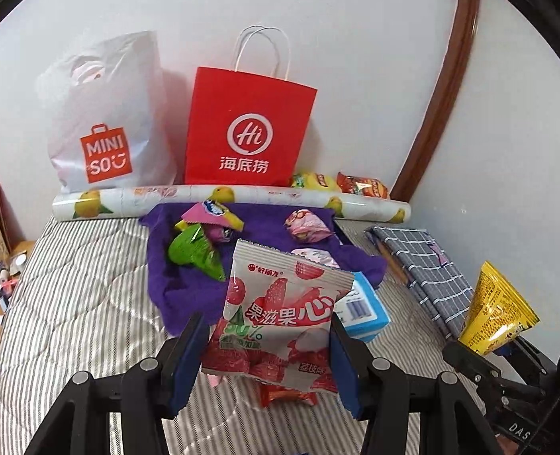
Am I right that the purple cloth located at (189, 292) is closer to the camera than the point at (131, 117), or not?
yes
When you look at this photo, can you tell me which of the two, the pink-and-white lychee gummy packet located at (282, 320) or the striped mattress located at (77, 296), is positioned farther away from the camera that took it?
the striped mattress
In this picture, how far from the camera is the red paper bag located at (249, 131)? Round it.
43 cm
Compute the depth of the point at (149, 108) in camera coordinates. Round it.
32 cm
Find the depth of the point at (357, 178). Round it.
67 cm
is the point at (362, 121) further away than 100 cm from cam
no
